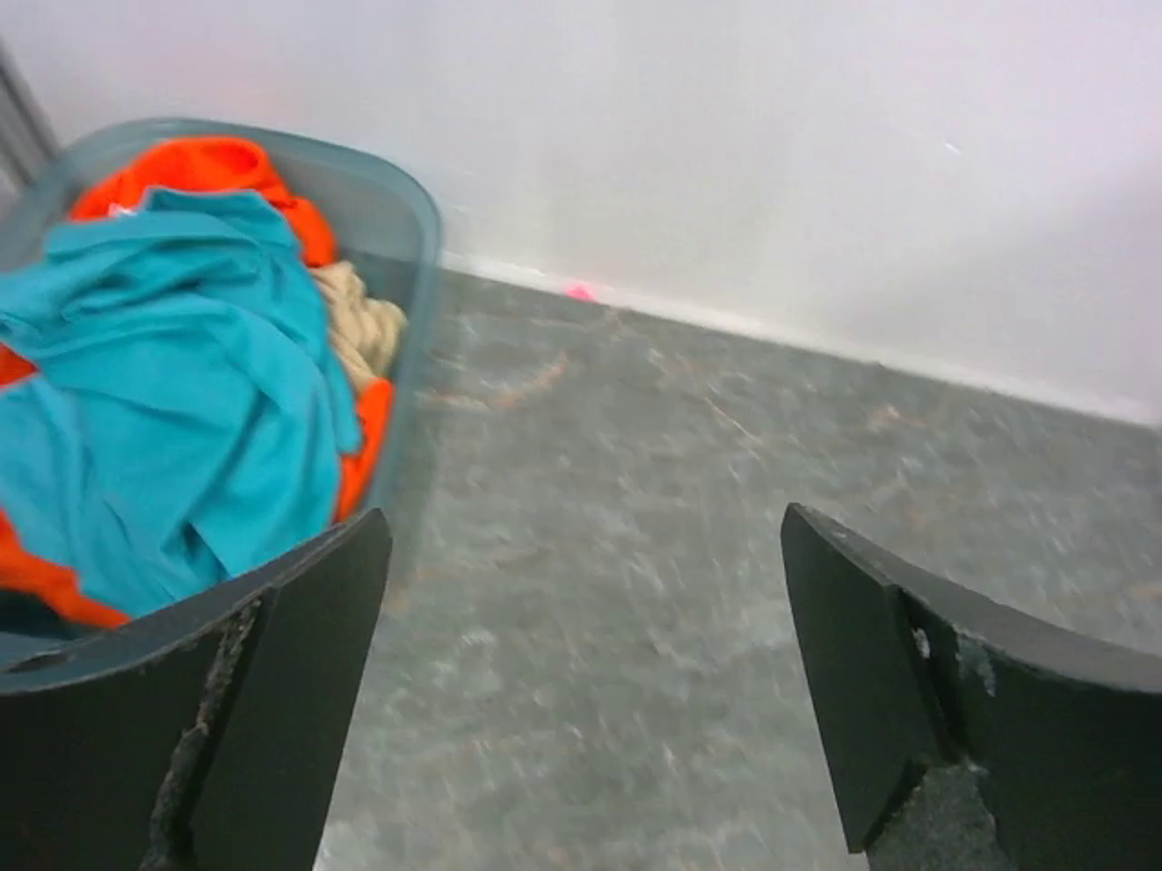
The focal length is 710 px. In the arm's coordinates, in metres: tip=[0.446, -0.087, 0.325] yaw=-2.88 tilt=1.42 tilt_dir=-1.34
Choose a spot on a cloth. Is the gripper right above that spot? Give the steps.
Cloth: at (369, 325)
Going straight down, the gripper lands at: (477, 737)
Offset right in the picture ≈ -0.094 m
Offset up in the picture ≈ 0.241 m
Picture right, in the arm's axes = (cos(yaw), sin(yaw)) = (cos(-2.88), sin(-2.88)) = (-0.966, -0.259)
Picture up, in the arm's axes = (-sin(yaw), cos(yaw)) = (0.259, -0.966)
Move = offset right · picture right + offset up · picture up = -0.094 · (-0.966, -0.259) + 0.241 · (0.259, -0.966) = (0.153, -0.208) m
Target = tip + move = (0.446, -0.087) + (0.153, -0.208) = (0.599, -0.295) m
Distance to move = √(0.153² + (-0.208)²) = 0.258 m
Lined up (within 0.02 m)? 0.258 ≥ 0.02, so no
